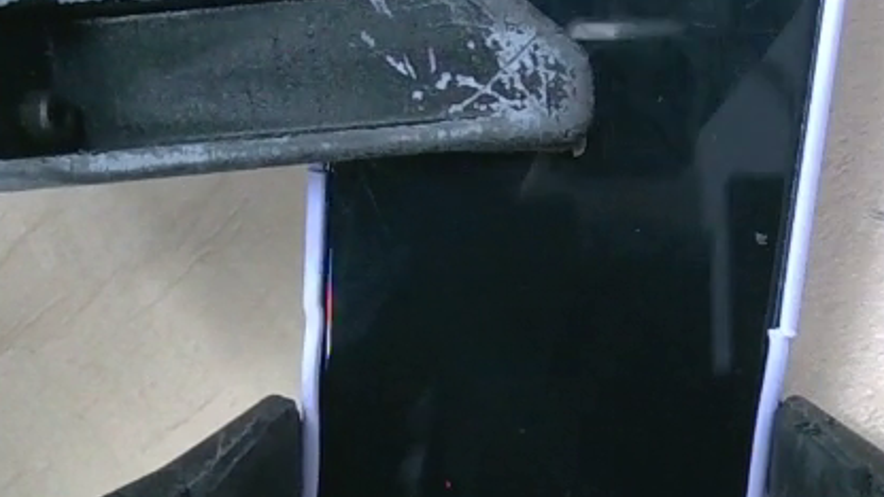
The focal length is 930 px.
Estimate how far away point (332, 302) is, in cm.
14.3
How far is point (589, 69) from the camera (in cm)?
12.7
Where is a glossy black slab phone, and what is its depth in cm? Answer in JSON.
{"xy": [555, 372], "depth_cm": 14.3}
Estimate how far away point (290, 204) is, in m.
0.216
